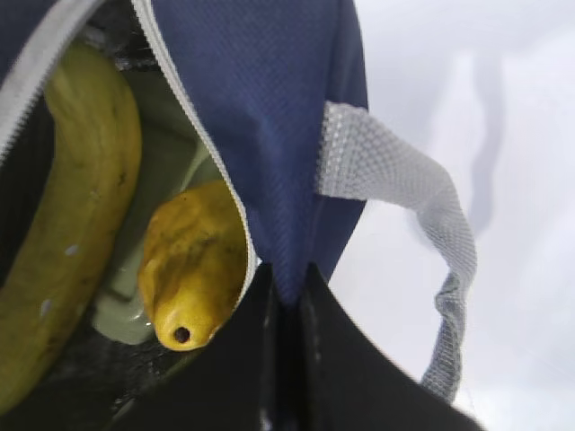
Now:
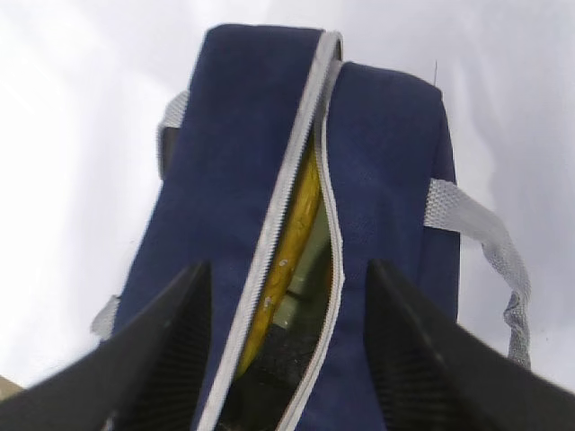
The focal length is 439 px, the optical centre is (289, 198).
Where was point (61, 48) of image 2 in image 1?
out of view
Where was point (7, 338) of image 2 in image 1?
out of view
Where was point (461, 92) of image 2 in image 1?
out of view
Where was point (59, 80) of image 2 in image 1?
out of view
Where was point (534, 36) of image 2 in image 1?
out of view
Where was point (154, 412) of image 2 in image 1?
on the gripper
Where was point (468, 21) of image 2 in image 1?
out of view
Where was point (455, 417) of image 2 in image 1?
on the gripper
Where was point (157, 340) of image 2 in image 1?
on the gripper
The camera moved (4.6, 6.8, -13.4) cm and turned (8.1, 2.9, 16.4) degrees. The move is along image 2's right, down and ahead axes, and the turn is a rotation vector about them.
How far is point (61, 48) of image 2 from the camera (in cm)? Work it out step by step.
Match in image 1: out of view, so can't triangulate
Depth by eye ~ 48.5 cm
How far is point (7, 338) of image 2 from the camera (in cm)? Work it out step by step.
Match in image 1: out of view, so can't triangulate
Depth by eye ~ 44.5 cm
